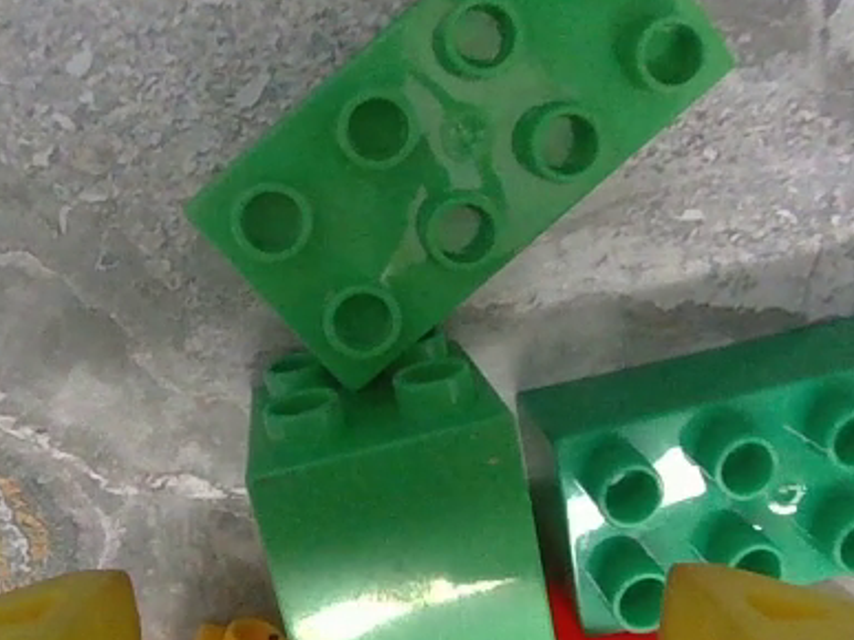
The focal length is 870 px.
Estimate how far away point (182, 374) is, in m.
0.126
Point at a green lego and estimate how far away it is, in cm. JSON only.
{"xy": [561, 45], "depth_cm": 10.2}
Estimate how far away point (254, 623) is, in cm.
13.2
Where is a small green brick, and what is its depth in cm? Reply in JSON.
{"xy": [389, 497], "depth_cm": 10.0}
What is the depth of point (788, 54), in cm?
12.6
